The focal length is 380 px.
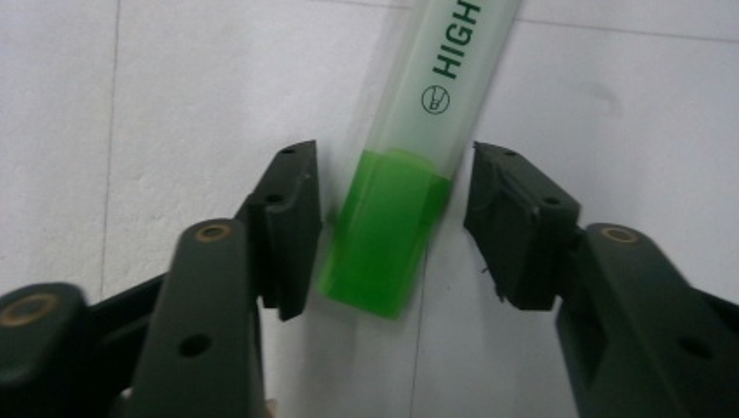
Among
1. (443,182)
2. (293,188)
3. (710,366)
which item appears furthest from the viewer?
(443,182)

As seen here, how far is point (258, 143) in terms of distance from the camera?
0.366ft

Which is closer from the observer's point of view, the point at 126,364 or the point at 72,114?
the point at 126,364

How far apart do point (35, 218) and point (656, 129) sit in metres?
0.187

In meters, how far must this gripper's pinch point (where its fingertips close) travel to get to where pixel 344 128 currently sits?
0.023

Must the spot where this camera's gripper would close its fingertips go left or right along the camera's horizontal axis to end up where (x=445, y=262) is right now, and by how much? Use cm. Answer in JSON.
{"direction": "right", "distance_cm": 1.8}

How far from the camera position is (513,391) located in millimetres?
116

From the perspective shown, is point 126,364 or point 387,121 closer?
point 126,364

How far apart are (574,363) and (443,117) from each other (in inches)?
2.46

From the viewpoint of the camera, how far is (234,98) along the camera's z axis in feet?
0.362

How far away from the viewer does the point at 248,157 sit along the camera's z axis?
11.2 cm

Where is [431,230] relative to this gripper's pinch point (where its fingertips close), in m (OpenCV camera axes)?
(0.014, 0.011, 0.005)

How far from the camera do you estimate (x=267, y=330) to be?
0.115 m

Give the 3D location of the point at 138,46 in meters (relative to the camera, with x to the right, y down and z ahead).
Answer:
(-0.067, -0.047, 0.109)

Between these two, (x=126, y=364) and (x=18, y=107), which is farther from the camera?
(x=18, y=107)

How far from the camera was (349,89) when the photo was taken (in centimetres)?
11.1

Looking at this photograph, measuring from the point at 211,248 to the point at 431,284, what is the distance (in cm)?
6.6

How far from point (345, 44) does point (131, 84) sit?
0.209ft

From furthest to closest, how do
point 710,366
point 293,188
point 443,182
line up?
point 443,182 → point 293,188 → point 710,366

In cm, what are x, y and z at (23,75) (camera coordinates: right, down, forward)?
(-10.1, -3.9, 10.9)

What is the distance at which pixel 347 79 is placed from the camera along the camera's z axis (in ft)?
0.362

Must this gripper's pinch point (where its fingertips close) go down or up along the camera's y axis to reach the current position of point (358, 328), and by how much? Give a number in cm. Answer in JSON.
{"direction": "down", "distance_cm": 4.1}

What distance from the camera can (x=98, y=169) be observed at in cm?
11.2

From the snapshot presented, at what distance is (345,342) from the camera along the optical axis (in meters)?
0.115

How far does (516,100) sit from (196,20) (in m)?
0.096

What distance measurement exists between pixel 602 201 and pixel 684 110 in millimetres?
35

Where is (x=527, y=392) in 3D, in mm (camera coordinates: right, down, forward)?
(48, 56, 116)
